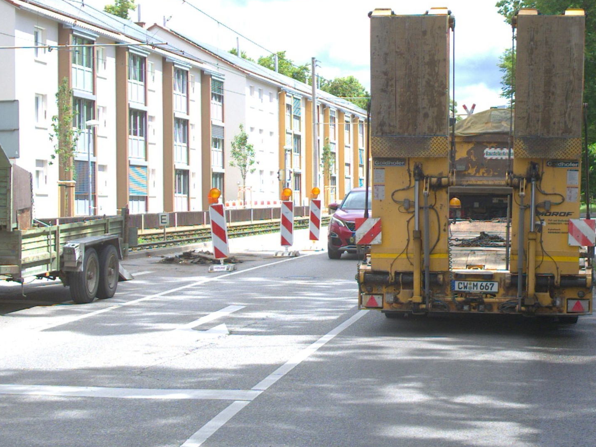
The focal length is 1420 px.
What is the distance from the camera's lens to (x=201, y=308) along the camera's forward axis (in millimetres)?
18727

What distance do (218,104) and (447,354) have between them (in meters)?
66.4

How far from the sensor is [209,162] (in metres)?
78.7

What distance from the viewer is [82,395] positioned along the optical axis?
1087 centimetres

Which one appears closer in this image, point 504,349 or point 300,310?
point 504,349

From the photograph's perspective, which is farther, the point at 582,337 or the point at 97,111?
the point at 97,111

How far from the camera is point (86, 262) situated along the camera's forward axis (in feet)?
61.5

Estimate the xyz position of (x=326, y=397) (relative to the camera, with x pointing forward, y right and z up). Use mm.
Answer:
(10852, 217, -1317)

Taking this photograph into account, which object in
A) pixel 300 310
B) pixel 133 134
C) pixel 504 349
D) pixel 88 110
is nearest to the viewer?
pixel 504 349

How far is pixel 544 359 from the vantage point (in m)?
13.5

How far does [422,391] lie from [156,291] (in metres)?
10.9

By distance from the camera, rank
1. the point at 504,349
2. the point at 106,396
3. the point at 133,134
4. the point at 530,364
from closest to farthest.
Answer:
the point at 106,396
the point at 530,364
the point at 504,349
the point at 133,134

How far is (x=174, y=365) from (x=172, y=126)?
197 ft

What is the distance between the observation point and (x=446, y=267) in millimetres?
14902

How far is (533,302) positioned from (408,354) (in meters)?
1.74

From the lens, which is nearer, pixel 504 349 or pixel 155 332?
pixel 504 349

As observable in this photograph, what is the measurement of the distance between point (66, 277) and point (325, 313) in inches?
145

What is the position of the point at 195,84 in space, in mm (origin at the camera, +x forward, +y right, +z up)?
(75130, -5404, 7251)

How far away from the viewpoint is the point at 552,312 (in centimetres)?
1483

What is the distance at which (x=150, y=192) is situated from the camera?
67.4 meters

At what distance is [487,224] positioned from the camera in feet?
75.1

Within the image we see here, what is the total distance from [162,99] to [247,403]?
61.1 meters

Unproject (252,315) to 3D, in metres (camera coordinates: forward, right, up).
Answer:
(17.97, -0.58, -1.15)
